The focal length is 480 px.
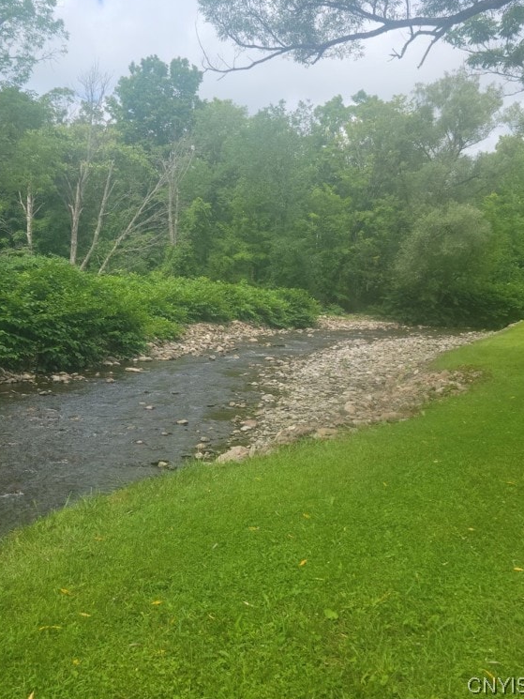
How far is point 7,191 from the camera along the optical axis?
82.1 ft

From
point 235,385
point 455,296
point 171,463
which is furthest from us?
point 455,296

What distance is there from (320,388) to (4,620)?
31.8 ft

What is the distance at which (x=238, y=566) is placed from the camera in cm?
365

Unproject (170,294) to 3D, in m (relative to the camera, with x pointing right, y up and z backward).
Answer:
(-4.41, 2.66, -22.89)

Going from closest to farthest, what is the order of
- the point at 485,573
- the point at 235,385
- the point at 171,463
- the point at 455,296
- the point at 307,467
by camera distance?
the point at 485,573 < the point at 307,467 < the point at 171,463 < the point at 235,385 < the point at 455,296

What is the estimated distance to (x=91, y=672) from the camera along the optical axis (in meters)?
2.68

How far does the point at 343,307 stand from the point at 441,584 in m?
35.5

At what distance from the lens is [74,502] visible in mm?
5747

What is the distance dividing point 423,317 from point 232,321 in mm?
15839

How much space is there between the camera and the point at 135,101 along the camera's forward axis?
157 feet

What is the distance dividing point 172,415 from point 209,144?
3715cm

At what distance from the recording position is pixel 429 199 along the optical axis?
33763 millimetres

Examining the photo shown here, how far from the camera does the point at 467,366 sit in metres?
11.9

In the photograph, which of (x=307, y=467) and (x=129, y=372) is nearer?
(x=307, y=467)

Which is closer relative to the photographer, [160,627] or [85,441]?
[160,627]

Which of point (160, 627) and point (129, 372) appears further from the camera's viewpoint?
point (129, 372)

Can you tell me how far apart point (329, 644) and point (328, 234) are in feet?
118

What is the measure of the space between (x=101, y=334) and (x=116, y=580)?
12184mm

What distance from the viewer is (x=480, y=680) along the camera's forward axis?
2.64m

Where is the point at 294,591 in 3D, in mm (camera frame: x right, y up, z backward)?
(230, -1695, -3351)

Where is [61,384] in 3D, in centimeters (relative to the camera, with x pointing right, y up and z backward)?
(-504, -87, -1199)

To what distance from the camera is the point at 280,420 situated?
30.7ft
